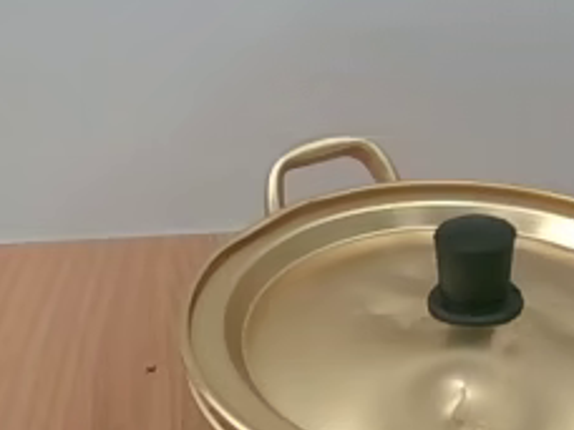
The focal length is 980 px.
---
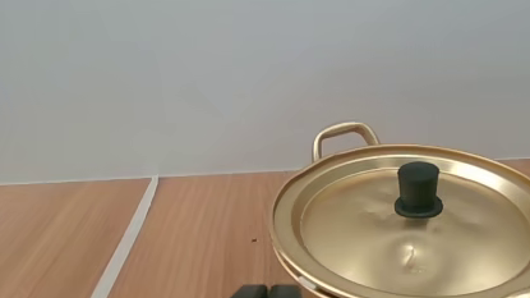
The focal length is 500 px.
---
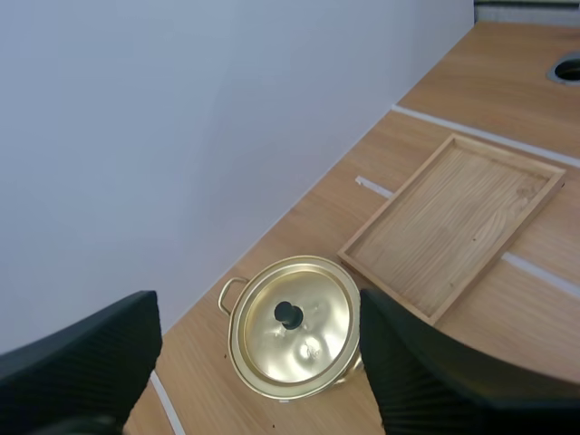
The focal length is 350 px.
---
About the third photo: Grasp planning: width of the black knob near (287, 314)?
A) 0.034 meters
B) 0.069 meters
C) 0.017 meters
A)

